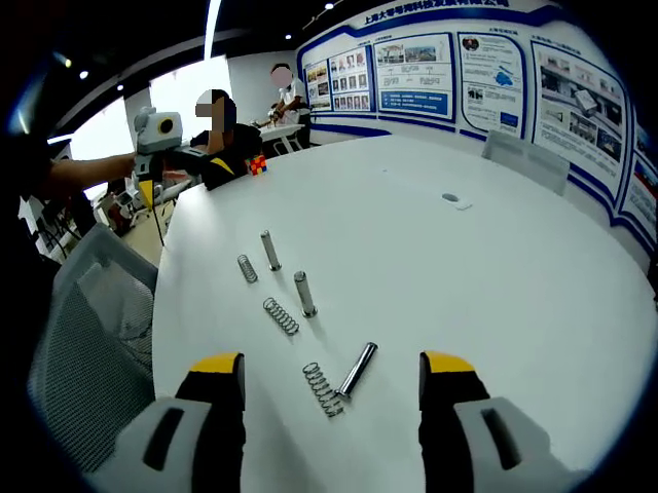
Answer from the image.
What's the distance to the point at (324, 114) from the camera position? Roughly is fine. roughly 3.5m
which one is more distant the point at (335, 114) or the point at (297, 406) the point at (335, 114)
whats closer to the camera the point at (318, 104) or the point at (326, 70) the point at (326, 70)
Camera distance of the point at (515, 282)? Roughly is fine. roughly 0.2m
Estimate the distance from the camera to the point at (361, 174). Roughly is fine. roughly 0.6m
how far the point at (326, 70) from the point at (515, 282)
Roughly is fine. roughly 4.2m
distance from the point at (361, 174) to the point at (324, 114)? Roughly is fine. roughly 3.9m
